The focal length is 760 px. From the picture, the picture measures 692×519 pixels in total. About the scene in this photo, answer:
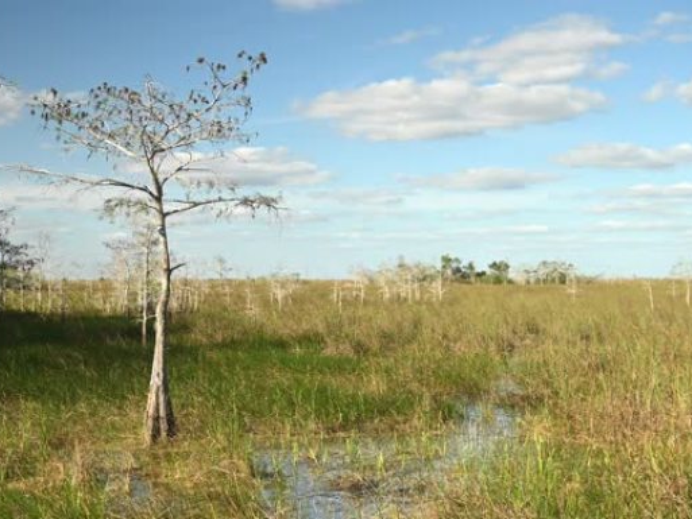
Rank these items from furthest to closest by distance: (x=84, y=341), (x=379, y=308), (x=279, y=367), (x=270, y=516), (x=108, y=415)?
(x=379, y=308)
(x=84, y=341)
(x=279, y=367)
(x=108, y=415)
(x=270, y=516)

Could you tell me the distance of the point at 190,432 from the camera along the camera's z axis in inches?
435

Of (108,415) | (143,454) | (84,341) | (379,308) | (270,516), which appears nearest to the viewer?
(270,516)

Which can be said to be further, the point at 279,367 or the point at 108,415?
the point at 279,367

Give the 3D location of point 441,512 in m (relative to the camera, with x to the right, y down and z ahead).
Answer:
(0.86, 2.29, 6.87)

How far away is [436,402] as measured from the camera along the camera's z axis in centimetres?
1341

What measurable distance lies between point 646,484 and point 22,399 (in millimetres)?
10384

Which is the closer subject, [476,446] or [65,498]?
[65,498]

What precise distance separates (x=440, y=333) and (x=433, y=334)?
220mm

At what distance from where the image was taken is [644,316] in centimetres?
2459

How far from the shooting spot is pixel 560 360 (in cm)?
1578

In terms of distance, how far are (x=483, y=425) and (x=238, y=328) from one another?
1399cm

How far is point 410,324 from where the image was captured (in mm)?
24991

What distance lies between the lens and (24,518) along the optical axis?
7.18 meters

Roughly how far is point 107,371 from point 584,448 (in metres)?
10.6

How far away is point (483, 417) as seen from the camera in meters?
12.4

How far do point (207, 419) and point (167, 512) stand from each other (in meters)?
4.17

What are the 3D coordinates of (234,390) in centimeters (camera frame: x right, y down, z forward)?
(-199, 232, 1335)

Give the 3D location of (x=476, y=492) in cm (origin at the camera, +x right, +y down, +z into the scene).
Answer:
(119, 212, 693)

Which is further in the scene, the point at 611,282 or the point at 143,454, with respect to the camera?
the point at 611,282

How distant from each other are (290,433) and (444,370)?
552 centimetres

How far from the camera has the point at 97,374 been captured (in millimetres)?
15856

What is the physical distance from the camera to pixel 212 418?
1161 cm
